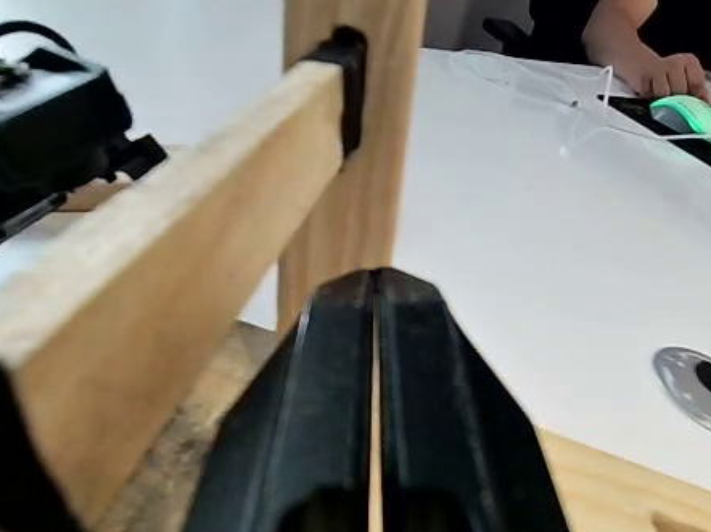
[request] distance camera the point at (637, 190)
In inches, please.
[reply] About 18.3 inches
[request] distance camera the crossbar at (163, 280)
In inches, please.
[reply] About 2.8 inches
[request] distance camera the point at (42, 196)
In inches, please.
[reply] About 6.8 inches
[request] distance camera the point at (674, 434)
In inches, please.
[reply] About 9.1 inches
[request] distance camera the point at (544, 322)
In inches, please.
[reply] About 11.0 inches
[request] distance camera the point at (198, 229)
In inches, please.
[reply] About 3.1 inches
